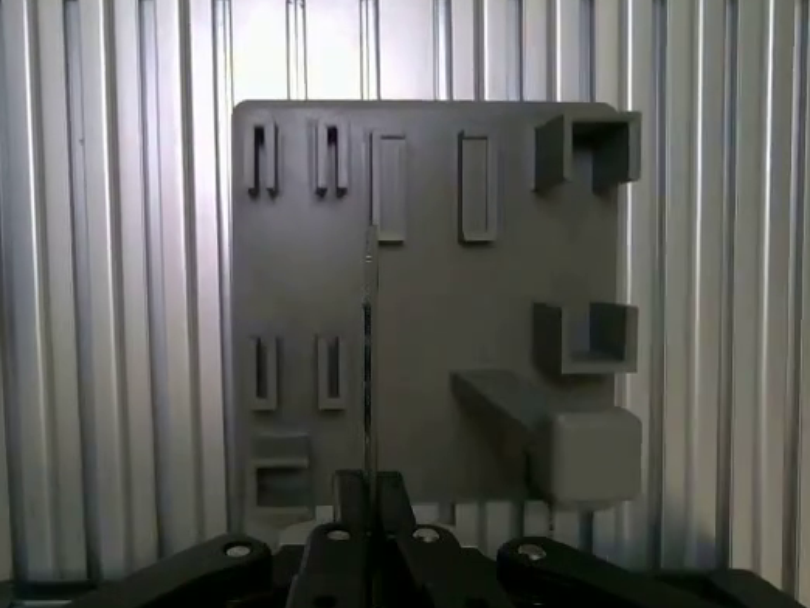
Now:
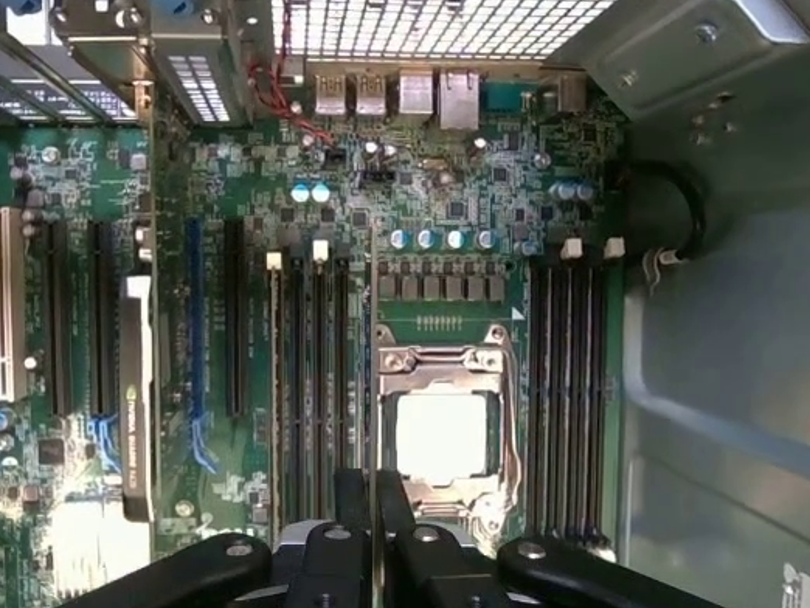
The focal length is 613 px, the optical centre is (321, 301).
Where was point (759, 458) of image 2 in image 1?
out of view
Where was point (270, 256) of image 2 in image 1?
out of view
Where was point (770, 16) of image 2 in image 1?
out of view
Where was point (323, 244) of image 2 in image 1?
out of view
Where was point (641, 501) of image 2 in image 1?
out of view
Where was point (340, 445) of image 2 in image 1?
out of view
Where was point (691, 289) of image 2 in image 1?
out of view
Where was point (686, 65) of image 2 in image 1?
out of view
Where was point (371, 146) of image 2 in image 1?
out of view
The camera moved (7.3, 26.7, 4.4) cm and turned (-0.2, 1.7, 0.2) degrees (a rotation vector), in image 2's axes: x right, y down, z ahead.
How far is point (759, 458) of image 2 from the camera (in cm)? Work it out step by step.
Match in image 1: out of view, so can't triangulate
Depth by eye ≈ 21.2 cm
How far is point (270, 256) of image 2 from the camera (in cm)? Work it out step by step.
Match in image 1: out of view, so can't triangulate
Depth by eye ≈ 26.6 cm
